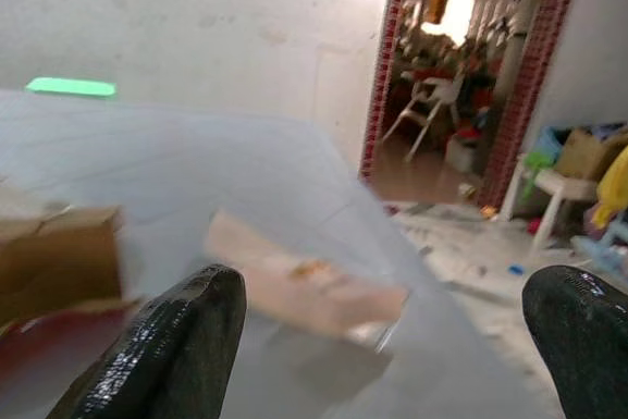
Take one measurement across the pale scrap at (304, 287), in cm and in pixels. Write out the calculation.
Real size ~ 14.0 cm
Endpoints: (205, 246), (391, 324)
Apparent size = sqrt((391 - 205)**2 + (324 - 246)**2) = 202 px
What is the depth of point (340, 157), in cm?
64.2
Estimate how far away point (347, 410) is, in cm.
21.8
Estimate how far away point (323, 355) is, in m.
0.25
